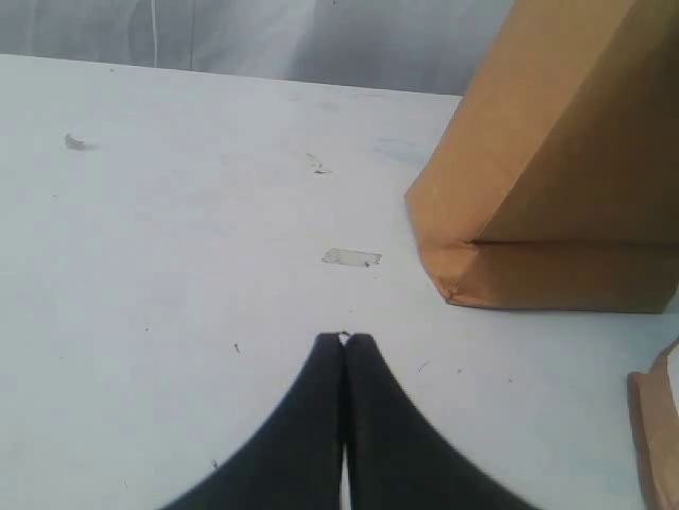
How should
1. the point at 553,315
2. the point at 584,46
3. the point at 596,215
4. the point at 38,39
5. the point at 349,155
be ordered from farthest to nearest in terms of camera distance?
the point at 38,39 → the point at 349,155 → the point at 553,315 → the point at 596,215 → the point at 584,46

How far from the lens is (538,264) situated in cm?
39.7

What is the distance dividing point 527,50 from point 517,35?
0.77 inches

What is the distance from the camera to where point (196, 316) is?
0.34 metres

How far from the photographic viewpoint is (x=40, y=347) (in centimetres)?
29.5

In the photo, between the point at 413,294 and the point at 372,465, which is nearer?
the point at 372,465

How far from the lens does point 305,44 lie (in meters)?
0.79

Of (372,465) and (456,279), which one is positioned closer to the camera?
(372,465)

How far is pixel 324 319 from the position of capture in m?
0.37

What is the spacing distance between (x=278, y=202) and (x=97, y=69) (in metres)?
0.31

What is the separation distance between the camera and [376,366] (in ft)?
0.32

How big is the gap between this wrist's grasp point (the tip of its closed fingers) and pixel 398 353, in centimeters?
24.5

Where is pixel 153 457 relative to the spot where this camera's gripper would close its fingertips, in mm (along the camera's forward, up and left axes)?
(140, -79, 92)

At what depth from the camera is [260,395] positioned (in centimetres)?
30.2

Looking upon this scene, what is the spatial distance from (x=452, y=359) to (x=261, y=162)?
0.28 metres

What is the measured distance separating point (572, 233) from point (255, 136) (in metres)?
0.34

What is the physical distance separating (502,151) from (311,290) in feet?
0.54

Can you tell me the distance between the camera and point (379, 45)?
81.5 cm

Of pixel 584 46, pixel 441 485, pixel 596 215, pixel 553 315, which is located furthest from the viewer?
pixel 553 315

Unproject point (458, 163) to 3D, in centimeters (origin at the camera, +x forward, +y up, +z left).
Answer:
(39.8, 5.2, -9.2)

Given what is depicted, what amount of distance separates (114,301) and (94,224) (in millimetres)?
85

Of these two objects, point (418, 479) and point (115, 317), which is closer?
point (418, 479)

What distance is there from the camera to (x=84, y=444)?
0.26 m

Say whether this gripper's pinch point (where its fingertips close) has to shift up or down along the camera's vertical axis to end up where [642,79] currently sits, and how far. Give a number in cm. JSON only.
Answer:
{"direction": "up", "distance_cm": 11.7}

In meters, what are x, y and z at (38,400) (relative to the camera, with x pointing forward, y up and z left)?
(0.269, -0.086, 0.153)

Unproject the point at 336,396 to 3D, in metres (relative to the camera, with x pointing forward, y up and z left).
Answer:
(0.088, -0.028, 0.000)

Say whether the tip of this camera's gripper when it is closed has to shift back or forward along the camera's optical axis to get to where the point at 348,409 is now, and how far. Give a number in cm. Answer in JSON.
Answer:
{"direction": "back", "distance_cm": 2.9}
